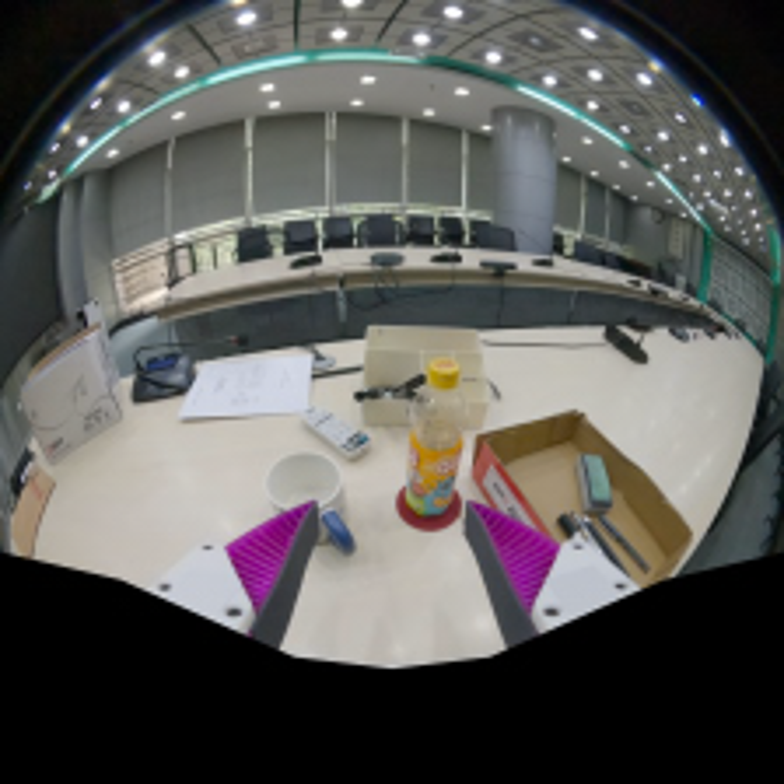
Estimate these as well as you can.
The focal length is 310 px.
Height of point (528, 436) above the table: 4.5cm
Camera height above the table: 35.1cm
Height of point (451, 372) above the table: 21.2cm
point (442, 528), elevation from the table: 0.0cm
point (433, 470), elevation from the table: 9.9cm
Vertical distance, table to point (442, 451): 12.6cm
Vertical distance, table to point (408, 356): 8.8cm
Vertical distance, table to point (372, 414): 2.6cm
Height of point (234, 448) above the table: 0.0cm
